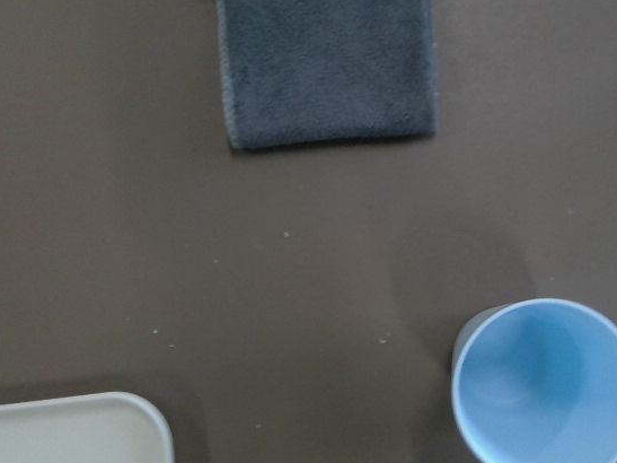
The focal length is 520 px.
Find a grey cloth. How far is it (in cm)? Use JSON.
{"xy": [327, 52], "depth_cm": 30.5}
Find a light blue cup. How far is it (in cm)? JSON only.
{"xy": [548, 383], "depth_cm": 28.7}
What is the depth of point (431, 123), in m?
0.30
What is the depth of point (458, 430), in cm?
29.7
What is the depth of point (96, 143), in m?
0.32
